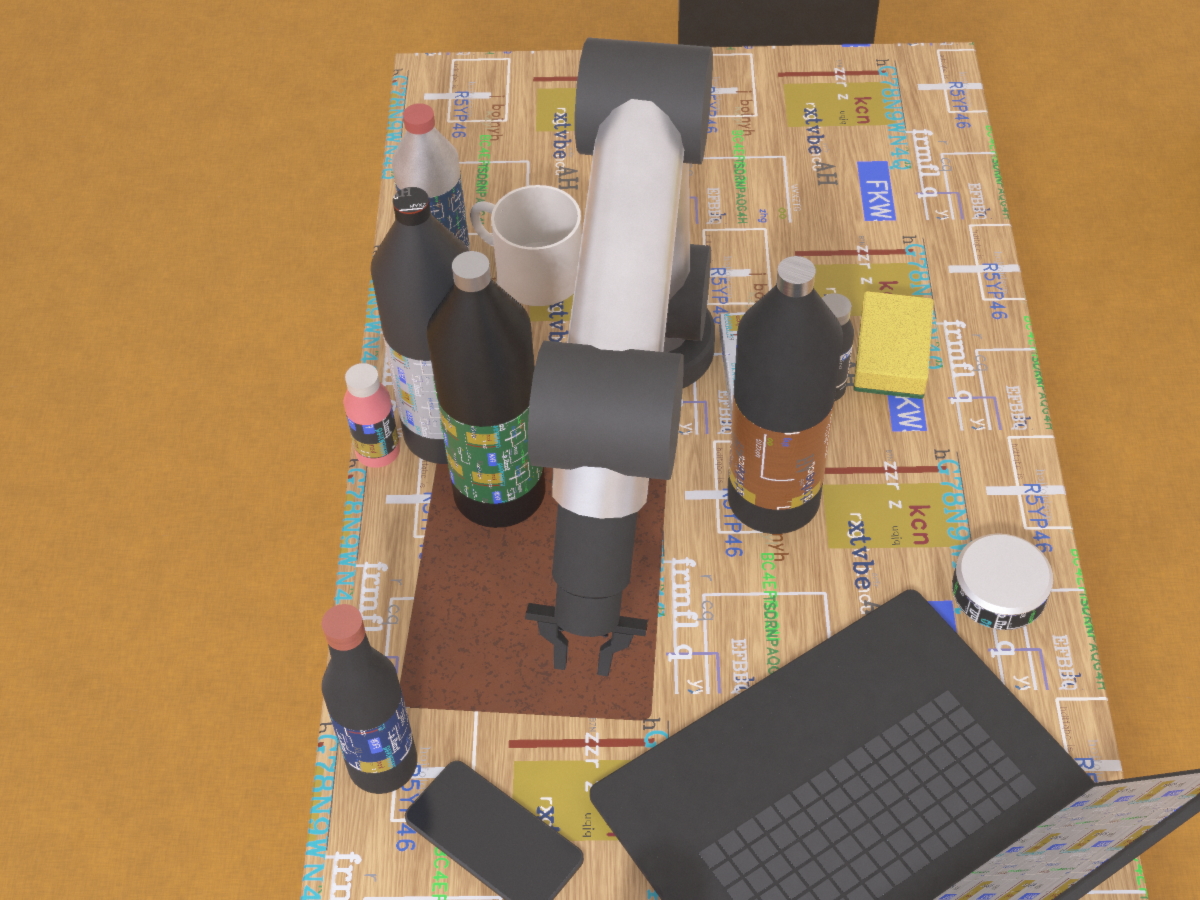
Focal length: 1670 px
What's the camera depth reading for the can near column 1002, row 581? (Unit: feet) About 4.8 feet
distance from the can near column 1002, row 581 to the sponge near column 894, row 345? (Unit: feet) About 0.9 feet
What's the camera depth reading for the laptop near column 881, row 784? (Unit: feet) About 4.5 feet
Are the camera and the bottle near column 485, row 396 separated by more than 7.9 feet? No
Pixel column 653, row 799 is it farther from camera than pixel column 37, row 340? No
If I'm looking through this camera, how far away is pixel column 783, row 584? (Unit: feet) About 5.0 feet
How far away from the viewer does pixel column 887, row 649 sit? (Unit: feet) About 4.8 feet
